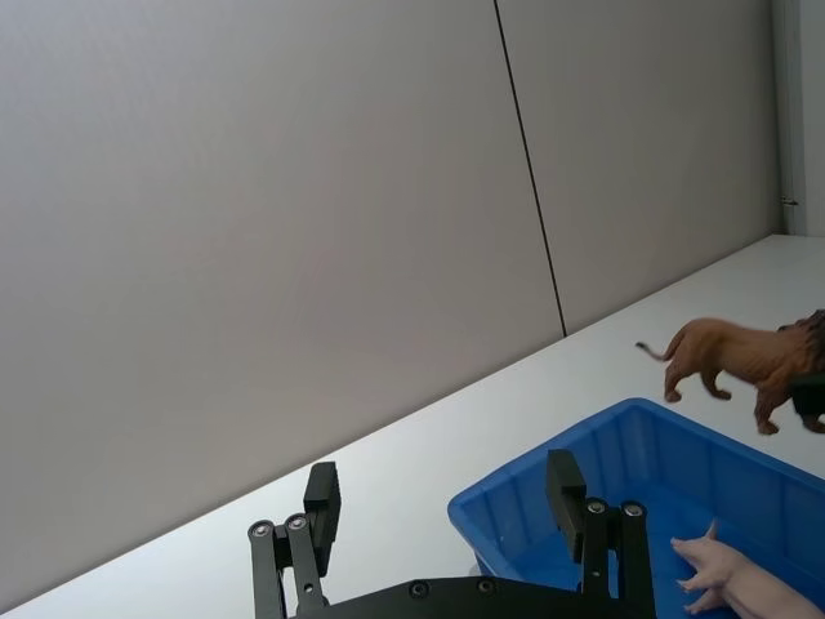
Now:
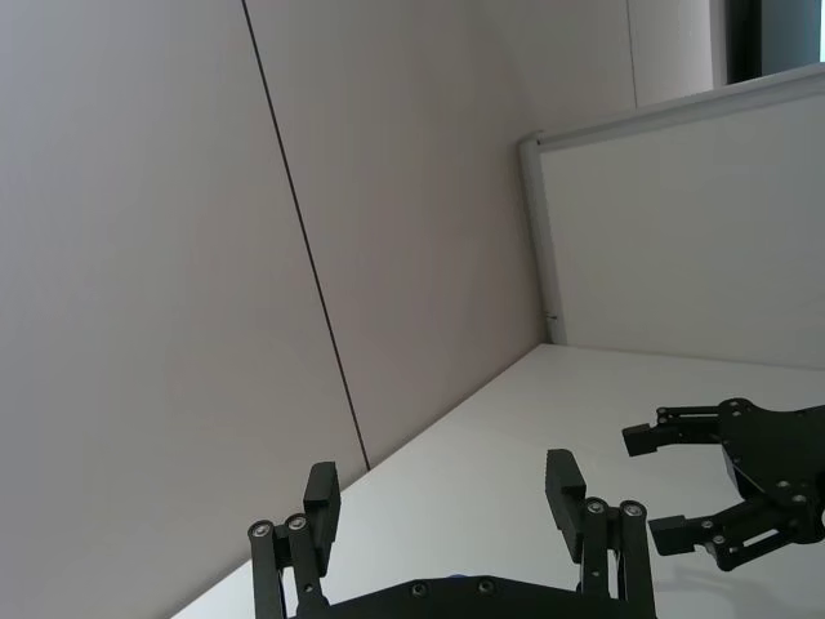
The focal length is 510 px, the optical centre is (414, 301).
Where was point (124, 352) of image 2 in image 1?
[368, 203]
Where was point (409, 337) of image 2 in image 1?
[616, 212]
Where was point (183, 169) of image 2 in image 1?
[414, 45]
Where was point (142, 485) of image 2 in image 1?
[380, 310]
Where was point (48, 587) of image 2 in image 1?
[320, 370]
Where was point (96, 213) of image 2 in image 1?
[349, 86]
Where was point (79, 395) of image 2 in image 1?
[338, 233]
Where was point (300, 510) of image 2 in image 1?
[501, 357]
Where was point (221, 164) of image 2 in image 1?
[445, 38]
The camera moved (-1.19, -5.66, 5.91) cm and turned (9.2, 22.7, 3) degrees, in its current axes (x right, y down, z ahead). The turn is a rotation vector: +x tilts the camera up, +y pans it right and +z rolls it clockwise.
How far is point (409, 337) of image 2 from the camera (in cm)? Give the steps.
Same point in image 1: (616, 212)
Lens distortion: small
Corrected for the turn = (616, 212) rotated by (-9.2, -22.7, -3) degrees = (400, 294)
Disparity in y = 294 - 337 = -43 px
Pixels from centre = 294 - 301 = -7 px
Depth = (focal length * move down - pixels from centre * move ahead) / disparity = (510 * (-5.66) - (-7) * 5.91) / (-43) = (-2886.6 - (-41.37)) / (-43) = -2845.23 / (-43) = 66.2 cm
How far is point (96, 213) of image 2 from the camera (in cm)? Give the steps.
Same point in image 1: (349, 86)
Lens distortion: small
Corrected for the turn = (349, 86) rotated by (-9.2, -22.7, -3) degrees = (120, 164)
Disparity in y = 164 - 213 = -49 px
Pixels from centre = 164 - 301 = -137 px
Depth = (focal length * move down - pixels from centre * move ahead) / disparity = (510 * (-5.66) - (-137) * 5.91) / (-49) = (-2886.6 - (-809.67)) / (-49) = -2076.93 / (-49) = 42.4 cm
